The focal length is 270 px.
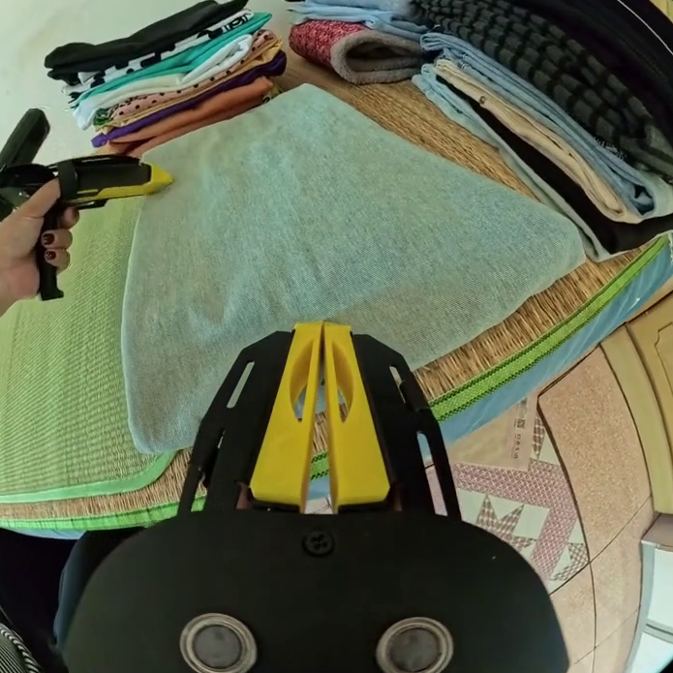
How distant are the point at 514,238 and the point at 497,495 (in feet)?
2.94

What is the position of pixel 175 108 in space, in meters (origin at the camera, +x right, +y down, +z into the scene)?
(-0.244, -0.355, 0.284)

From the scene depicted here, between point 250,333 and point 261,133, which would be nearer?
point 250,333

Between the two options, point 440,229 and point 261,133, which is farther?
point 261,133

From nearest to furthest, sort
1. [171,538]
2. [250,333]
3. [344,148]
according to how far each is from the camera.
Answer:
1. [171,538]
2. [250,333]
3. [344,148]

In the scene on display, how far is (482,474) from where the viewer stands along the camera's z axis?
0.75m

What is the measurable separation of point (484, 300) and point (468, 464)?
787 millimetres

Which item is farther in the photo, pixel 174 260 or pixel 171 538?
pixel 174 260

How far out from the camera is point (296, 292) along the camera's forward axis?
19.9 cm

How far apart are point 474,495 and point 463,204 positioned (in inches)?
34.96

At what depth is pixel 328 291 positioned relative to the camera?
7.81 inches

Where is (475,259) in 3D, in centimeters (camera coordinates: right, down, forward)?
(11.1, -6.1, 19.5)

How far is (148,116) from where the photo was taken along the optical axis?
27.1cm

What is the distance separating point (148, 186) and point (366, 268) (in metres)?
0.26

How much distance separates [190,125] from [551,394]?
48.82 inches

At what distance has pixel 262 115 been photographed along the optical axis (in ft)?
0.96

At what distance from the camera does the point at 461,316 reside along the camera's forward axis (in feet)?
0.60

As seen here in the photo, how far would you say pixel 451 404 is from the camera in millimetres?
177

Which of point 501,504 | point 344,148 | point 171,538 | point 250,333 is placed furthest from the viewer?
point 501,504

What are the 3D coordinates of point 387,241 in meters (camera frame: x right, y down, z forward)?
(0.042, -0.075, 0.207)

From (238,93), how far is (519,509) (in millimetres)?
1313

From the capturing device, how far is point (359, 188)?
22.9 cm

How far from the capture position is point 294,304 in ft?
0.64
